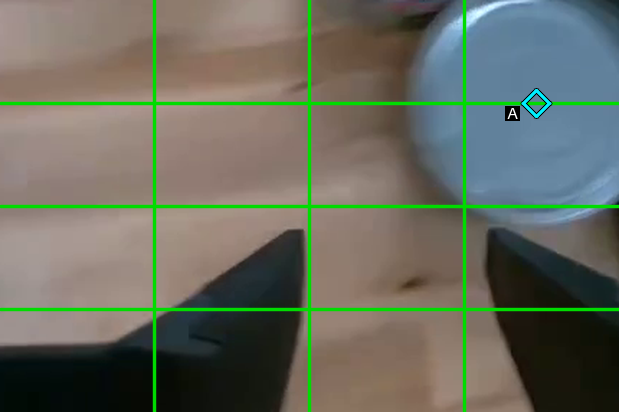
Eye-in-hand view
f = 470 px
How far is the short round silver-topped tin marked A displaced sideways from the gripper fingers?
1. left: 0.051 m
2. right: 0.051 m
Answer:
2
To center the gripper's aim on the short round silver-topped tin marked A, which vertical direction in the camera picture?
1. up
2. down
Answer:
1
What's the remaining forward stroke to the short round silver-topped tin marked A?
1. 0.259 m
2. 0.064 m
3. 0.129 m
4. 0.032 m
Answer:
2
